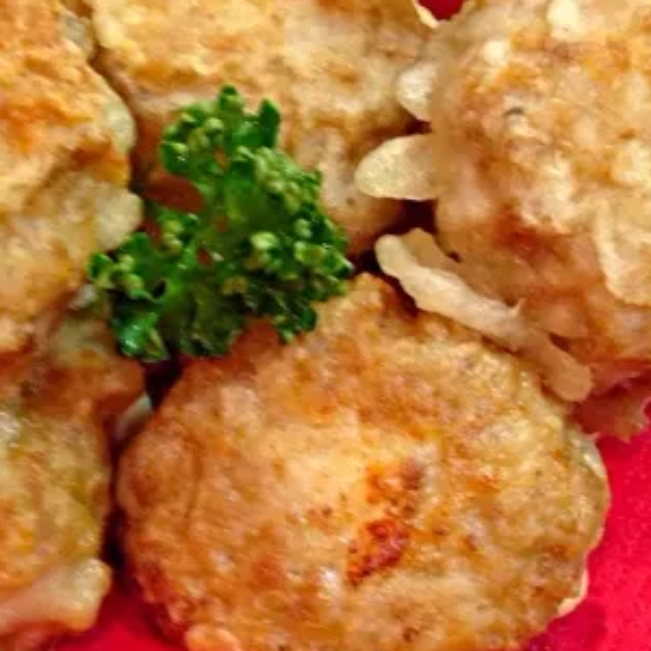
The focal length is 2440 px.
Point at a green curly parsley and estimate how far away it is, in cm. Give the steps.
Position in the image: (224, 241)
Endpoints: (152, 359), (281, 116)
Size in pixels = sqrt((281 - 152)^2 + (359 - 116)^2) = 275 px
Physical size: about 2.6 cm
Distance = focal length * physical size / size in pixels = 2440 * 2.6 / 275 = 23.1 cm
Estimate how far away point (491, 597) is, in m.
0.24
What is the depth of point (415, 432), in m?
0.24
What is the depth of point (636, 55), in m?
0.23
